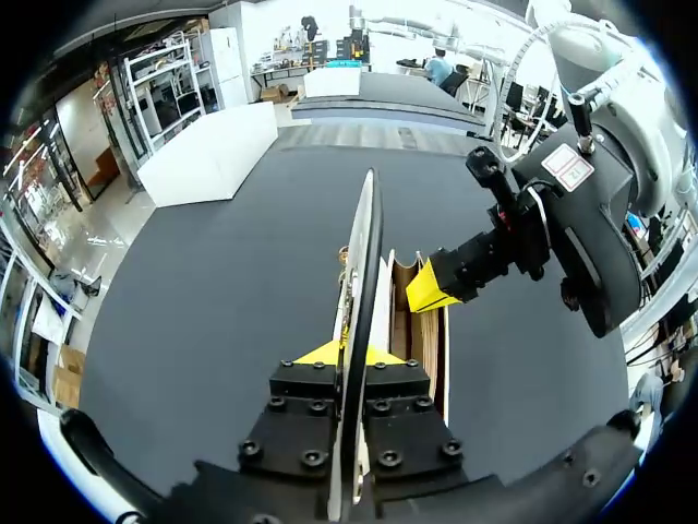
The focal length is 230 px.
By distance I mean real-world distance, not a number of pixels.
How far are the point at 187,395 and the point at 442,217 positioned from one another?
1.879 feet

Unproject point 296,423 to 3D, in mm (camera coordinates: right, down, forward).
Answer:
(-17, 53, 60)

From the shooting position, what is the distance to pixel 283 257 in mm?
397

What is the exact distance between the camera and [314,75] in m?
1.071

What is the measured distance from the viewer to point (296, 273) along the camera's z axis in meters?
0.376

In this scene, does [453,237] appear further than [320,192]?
No

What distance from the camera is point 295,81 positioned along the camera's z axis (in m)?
4.314

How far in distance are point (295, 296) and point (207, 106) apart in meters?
4.883

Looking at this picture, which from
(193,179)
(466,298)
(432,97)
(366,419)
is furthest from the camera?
(432,97)

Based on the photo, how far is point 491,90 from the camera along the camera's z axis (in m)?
1.269

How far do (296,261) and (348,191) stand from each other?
215 millimetres

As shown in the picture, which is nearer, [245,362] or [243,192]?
[245,362]

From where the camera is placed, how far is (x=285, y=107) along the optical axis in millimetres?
3832

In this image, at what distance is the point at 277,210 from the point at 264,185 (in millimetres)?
122

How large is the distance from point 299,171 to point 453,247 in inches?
16.62

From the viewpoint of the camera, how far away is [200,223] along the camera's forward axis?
1.523ft

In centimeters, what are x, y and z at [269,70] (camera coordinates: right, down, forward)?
(-185.6, -448.1, 383.5)

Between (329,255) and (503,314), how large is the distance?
318mm

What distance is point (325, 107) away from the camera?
980 mm

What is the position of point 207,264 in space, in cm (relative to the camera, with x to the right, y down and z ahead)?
(-27.3, 0.9, 38.9)

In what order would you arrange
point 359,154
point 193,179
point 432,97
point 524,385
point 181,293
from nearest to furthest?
point 524,385
point 181,293
point 193,179
point 359,154
point 432,97

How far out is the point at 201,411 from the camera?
229 mm

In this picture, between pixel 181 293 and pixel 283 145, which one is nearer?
pixel 181 293
